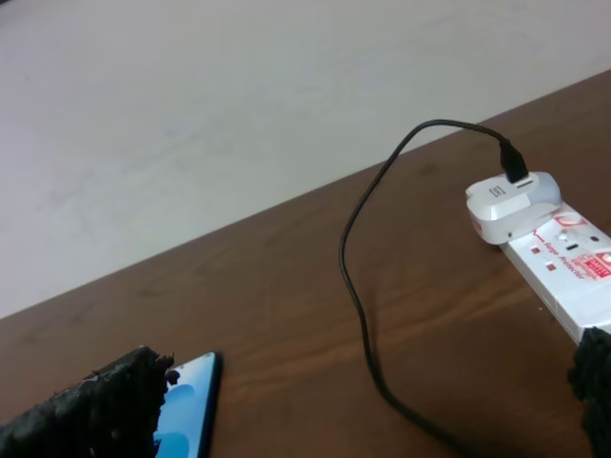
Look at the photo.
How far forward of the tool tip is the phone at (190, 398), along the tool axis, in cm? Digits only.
17.7
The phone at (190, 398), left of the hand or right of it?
left
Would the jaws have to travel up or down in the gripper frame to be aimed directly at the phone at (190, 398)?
down
